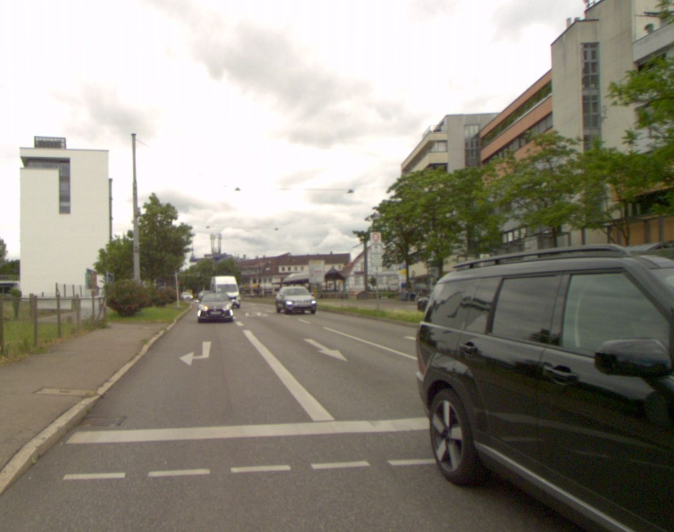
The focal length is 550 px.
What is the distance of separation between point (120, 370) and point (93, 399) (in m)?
3.00

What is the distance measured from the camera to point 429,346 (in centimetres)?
493

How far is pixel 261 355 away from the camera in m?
13.4

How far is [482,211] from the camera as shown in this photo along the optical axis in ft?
176

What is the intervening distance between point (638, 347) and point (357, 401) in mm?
4289

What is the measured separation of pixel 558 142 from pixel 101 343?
138 ft

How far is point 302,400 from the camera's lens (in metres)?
8.27

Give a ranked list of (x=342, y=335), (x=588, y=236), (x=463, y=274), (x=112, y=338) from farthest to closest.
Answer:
1. (x=463, y=274)
2. (x=588, y=236)
3. (x=342, y=335)
4. (x=112, y=338)

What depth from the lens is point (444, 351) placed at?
463 cm

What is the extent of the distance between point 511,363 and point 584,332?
1652 mm

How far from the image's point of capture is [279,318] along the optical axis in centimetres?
2892

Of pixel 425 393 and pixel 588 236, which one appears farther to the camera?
pixel 588 236

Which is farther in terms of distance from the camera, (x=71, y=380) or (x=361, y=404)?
(x=71, y=380)

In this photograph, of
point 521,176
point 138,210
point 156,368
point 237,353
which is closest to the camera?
point 156,368

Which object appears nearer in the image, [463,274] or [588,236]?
[588,236]

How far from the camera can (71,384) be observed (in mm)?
8816

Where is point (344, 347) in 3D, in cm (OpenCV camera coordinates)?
(5, 223, 1512)

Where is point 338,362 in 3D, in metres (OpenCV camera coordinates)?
(-0.08, 2.15, 12.40)

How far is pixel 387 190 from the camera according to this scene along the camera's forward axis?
186 ft

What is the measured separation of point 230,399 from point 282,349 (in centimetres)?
668

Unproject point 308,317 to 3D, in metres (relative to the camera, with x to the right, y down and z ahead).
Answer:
(-1.77, 2.77, 29.53)

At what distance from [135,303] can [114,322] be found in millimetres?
1743

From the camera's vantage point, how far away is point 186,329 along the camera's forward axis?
21883mm
